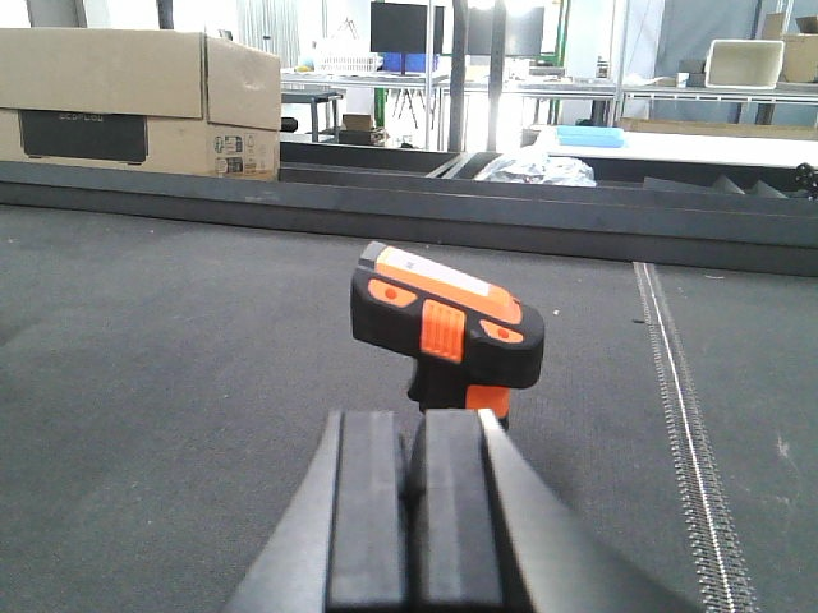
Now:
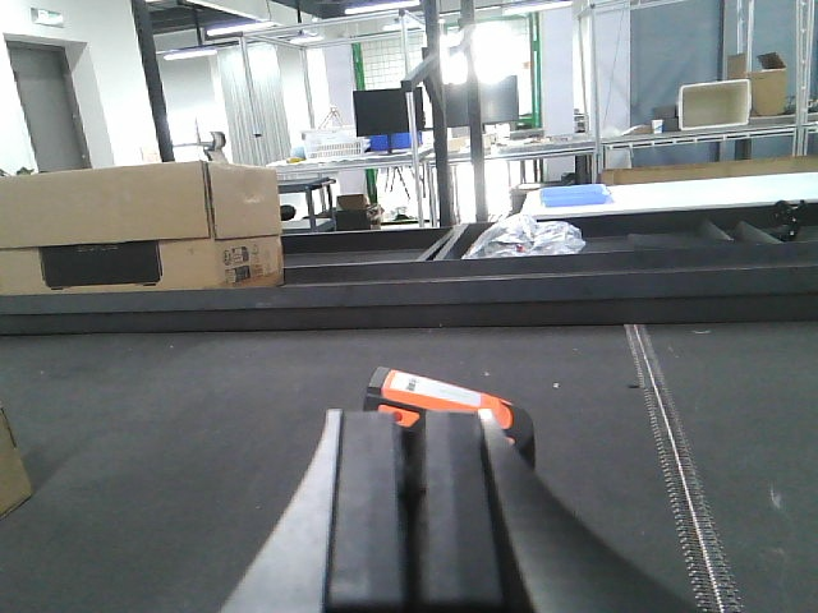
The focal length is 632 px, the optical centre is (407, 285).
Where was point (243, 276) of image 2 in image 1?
[235, 168]
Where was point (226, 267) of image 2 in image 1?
[218, 155]
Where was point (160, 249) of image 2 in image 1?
[148, 126]
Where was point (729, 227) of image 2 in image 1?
[746, 186]
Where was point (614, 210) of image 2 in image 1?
[629, 155]
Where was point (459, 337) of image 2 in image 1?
[457, 256]
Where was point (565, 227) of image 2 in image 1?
[578, 165]
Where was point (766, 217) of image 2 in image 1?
[785, 179]
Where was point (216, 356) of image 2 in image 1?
[198, 246]
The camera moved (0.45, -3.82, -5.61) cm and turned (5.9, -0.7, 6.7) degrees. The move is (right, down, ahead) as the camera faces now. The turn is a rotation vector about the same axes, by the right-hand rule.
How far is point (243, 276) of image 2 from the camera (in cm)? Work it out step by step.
In image 1: (235, 168)
Lens distortion: small
Without the rotation = (235, 168) rotated by (-5.9, 0.7, -6.7) degrees = (237, 254)
Disparity in y = 254 - 276 = -22 px
Pixels from centre = 254 - 285 = -31 px
Depth = (focal length * move down - pixels from centre * move ahead) / disparity = (632 * (-3.82) - (-31) * (-5.61)) / (-22) = (-2414.24 - 173.91) / (-22) = -2588.15 / (-22) = 117.6 cm
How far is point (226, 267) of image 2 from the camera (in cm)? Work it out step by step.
In image 1: (218, 155)
Lens distortion: small
Without the rotation = (218, 155) rotated by (-5.9, 0.7, -6.7) degrees = (219, 244)
Disparity in y = 244 - 267 = -23 px
Pixels from centre = 244 - 285 = -41 px
Depth = (focal length * move down - pixels from centre * move ahead) / disparity = (632 * (-3.82) - (-41) * (-5.61)) / (-23) = (-2414.24 - 230.01) / (-23) = -2644.25 / (-23) = 115.0 cm
